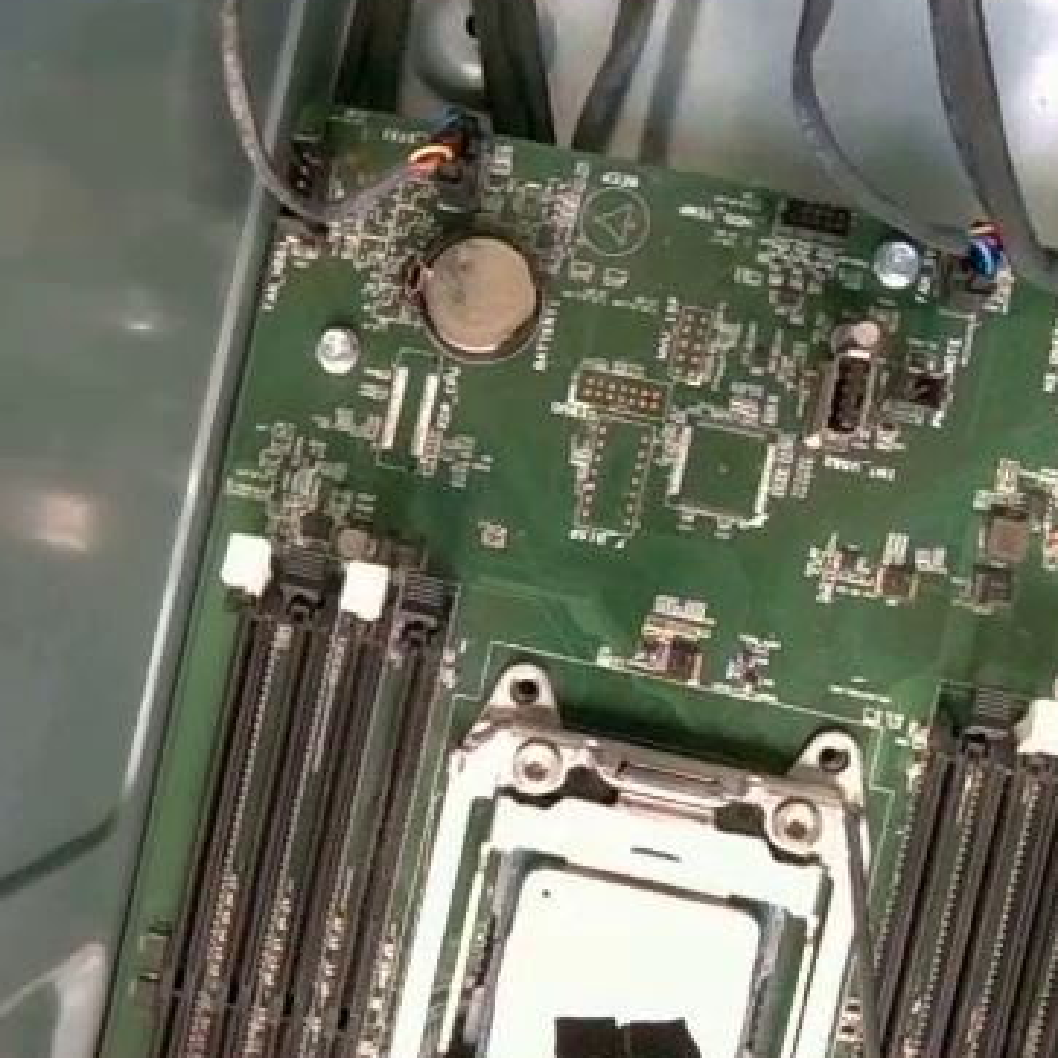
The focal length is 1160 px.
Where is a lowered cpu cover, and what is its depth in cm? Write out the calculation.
Location: (639, 791)
Edge pixels: (419, 909), (839, 993)
Size in the image = sqrt((839 - 419)^2 + (993 - 909)^2) = 428 px
Actual size ≈ 7.6 cm
Distance from the camera = focal length * actual size / size in the image = 1160 * 7.6 / 428 = 20.6 cm
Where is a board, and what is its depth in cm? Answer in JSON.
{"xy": [569, 566], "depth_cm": 20.6}
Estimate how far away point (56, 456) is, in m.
0.154
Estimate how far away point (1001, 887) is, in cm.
20.0
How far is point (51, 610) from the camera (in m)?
0.161
